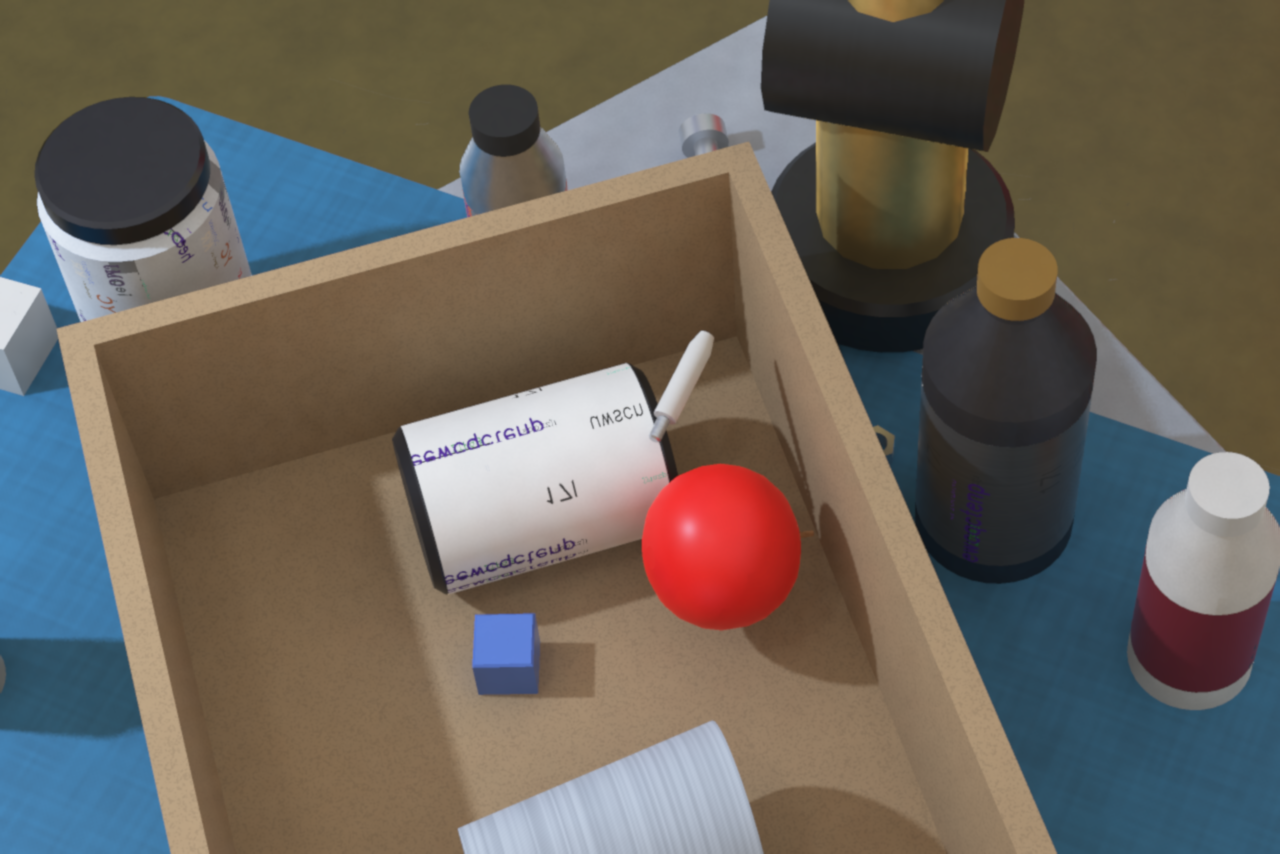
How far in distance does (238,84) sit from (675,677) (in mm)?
1423

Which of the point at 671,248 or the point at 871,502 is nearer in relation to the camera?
the point at 871,502

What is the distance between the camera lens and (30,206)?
2.345 meters

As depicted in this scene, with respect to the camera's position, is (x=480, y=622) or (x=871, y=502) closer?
(x=871, y=502)

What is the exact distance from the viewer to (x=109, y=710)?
3.670 feet

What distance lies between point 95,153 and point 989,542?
41.2cm

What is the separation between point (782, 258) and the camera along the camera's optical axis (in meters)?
1.083

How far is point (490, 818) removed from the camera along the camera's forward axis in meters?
1.010

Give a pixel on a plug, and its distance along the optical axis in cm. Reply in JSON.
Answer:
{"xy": [681, 384], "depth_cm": 109.4}

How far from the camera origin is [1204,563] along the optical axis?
39.70 inches

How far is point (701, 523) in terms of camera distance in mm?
1051

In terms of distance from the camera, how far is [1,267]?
90.85 inches

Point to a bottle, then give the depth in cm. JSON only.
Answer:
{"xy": [1003, 419], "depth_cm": 102.7}

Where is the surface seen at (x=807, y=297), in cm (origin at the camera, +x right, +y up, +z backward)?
(6.8, 5.3, -107.1)

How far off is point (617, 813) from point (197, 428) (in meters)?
0.278

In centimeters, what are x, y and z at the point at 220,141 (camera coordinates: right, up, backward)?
(-20.7, 14.1, -129.6)

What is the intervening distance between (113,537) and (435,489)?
135 mm

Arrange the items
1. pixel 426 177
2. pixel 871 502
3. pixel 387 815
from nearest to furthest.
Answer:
1. pixel 871 502
2. pixel 387 815
3. pixel 426 177

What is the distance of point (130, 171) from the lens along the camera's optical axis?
1109 millimetres
